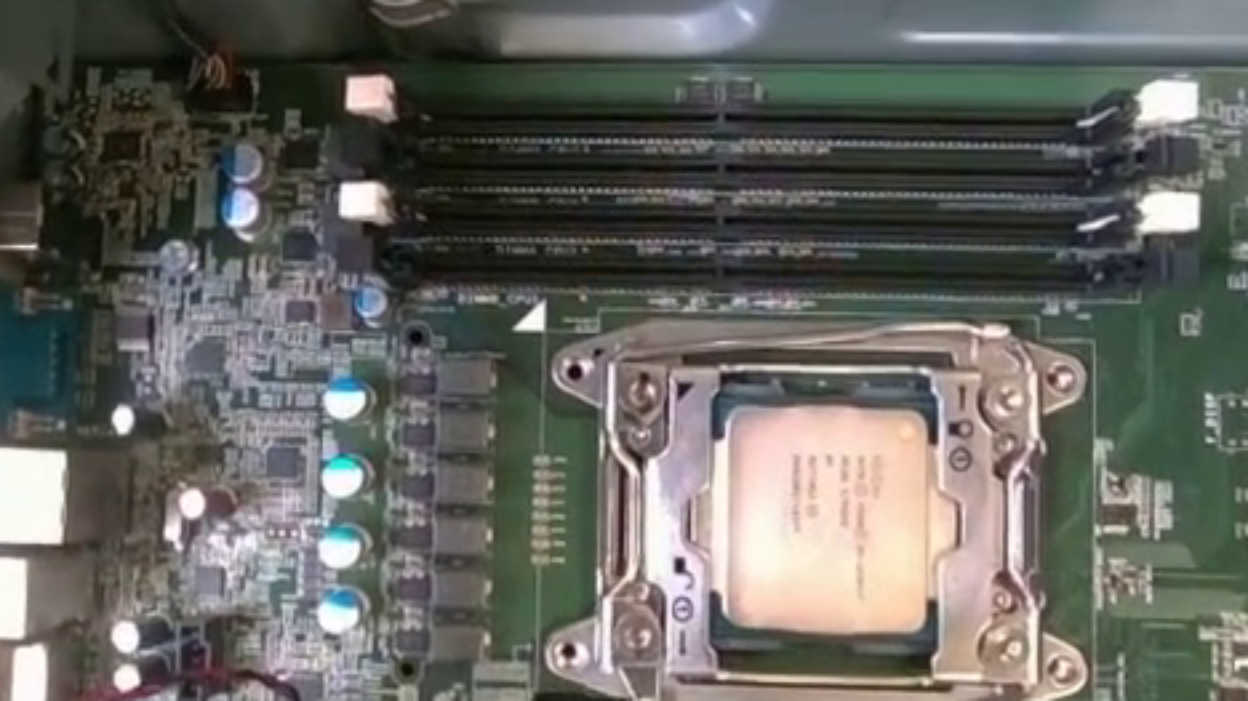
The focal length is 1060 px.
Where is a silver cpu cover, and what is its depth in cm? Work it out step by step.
Location: (817, 483)
Opposite edges: (600, 517), (1032, 523)
Size in pixels = √((1032 − 600)² + (523 − 517)²) = 432 px
True size ≈ 8.0 cm
Depth = focal length × true size / size in pixels = 1060 × 8.0 / 432 = 19.6 cm
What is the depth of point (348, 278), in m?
0.21
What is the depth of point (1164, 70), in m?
0.20
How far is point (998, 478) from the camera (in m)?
0.20
